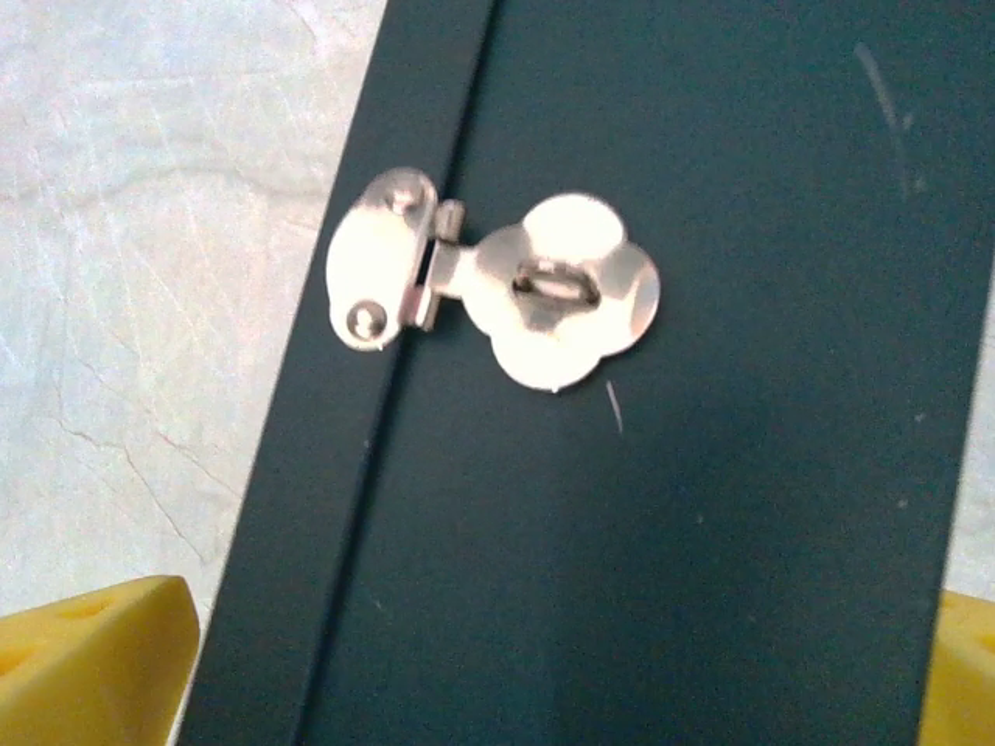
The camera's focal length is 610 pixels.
Quick one: gripper-relative move to the silver clover-shaped hasp at pixel x=513, y=291, all three components? 0.1 centimeters right, 5.1 centimeters up and 0.3 centimeters back, relative to the hand.
